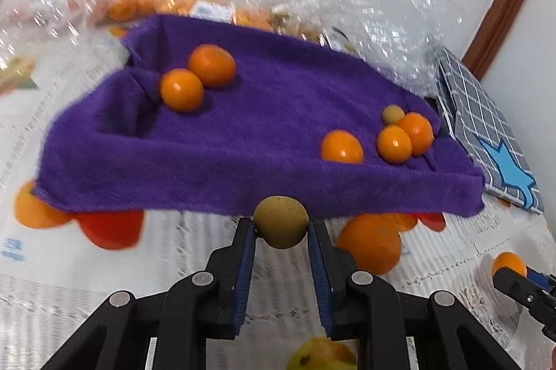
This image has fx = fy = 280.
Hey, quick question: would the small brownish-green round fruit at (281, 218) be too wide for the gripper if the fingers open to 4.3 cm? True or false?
False

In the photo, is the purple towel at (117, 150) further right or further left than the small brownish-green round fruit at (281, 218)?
Left

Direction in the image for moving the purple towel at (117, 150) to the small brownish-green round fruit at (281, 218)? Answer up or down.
Down

